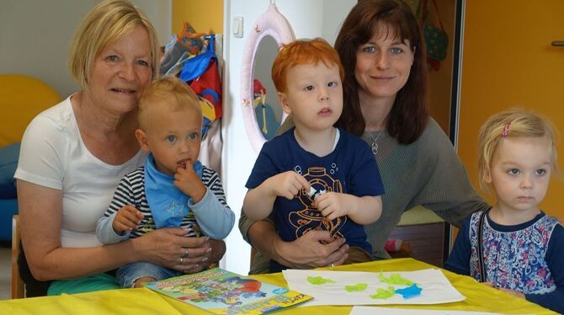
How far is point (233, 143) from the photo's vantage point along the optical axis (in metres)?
4.38

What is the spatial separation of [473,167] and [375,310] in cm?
278

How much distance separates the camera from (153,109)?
1667 millimetres

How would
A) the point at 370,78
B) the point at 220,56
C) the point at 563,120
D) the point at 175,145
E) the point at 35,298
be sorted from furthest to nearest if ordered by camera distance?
the point at 220,56
the point at 563,120
the point at 370,78
the point at 175,145
the point at 35,298

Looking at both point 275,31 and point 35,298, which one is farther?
point 275,31

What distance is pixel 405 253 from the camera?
3.63 metres

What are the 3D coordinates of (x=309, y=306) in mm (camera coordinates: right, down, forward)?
(49, 268, 1228)

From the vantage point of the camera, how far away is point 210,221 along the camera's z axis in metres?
1.68

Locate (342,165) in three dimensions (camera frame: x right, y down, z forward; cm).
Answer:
(15, 2, 174)

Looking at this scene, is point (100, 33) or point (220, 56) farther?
point (220, 56)

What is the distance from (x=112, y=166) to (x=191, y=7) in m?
3.85

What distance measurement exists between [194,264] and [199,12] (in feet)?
12.3

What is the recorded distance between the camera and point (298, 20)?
11.1ft

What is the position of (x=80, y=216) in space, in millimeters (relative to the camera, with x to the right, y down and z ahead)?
(-529, 156, 1794)

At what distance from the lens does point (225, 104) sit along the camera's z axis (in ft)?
14.8

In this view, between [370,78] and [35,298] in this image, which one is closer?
[35,298]

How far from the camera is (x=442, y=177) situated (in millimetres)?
2092

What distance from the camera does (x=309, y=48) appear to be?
5.63 feet

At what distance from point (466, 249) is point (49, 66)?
5621mm

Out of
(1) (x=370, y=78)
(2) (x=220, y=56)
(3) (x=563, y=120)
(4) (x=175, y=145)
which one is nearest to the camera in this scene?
(4) (x=175, y=145)

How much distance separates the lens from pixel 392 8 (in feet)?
6.58

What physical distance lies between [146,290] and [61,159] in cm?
62

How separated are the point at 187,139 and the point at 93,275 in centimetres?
45
